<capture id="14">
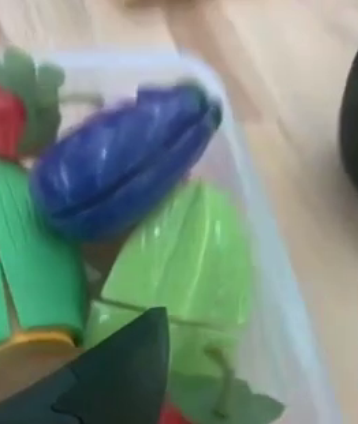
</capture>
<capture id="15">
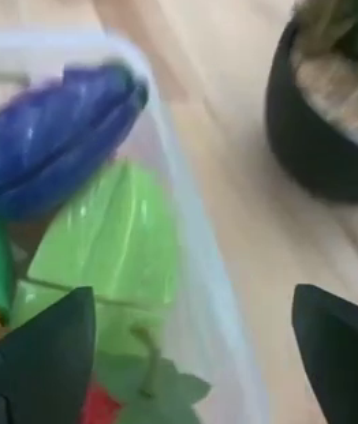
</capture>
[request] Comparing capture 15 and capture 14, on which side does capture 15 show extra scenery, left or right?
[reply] Right
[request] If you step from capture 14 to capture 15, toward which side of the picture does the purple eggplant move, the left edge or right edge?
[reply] Left edge
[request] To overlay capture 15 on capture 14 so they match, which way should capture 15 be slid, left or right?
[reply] Right
